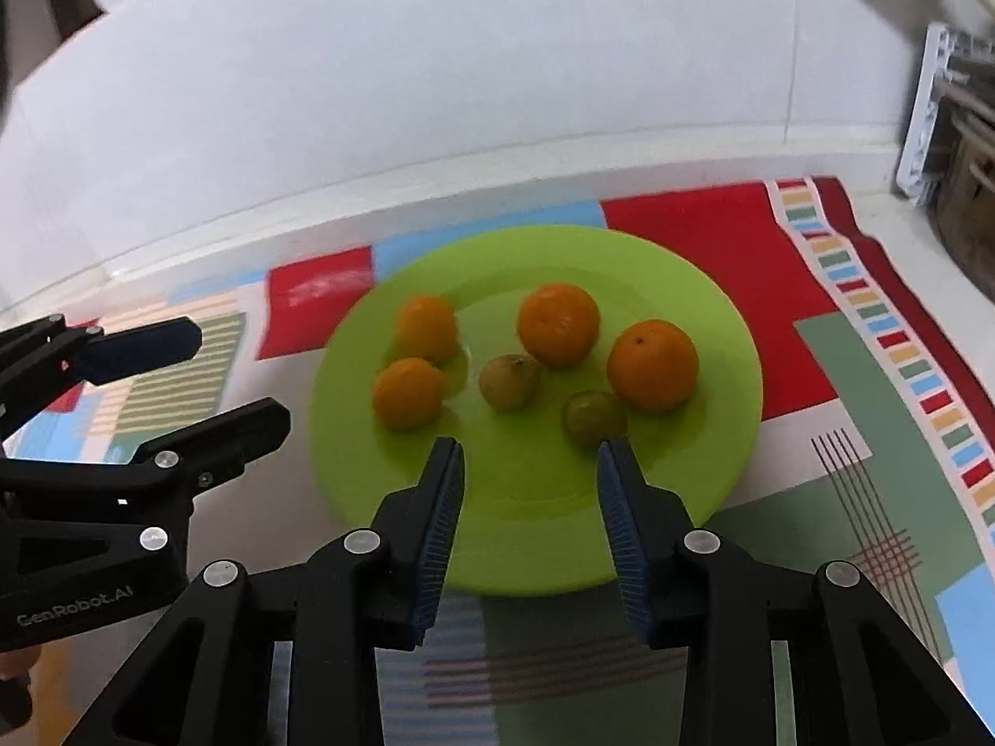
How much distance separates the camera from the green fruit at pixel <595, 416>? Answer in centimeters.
18.8 cm
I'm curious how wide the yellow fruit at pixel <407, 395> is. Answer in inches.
1.3 in
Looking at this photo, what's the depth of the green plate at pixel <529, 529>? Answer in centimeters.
17.2 cm
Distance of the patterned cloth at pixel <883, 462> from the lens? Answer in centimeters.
17.4 cm
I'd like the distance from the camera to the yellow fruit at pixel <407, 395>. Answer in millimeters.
206 mm
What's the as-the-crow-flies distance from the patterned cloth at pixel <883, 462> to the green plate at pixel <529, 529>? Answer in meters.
0.165 m
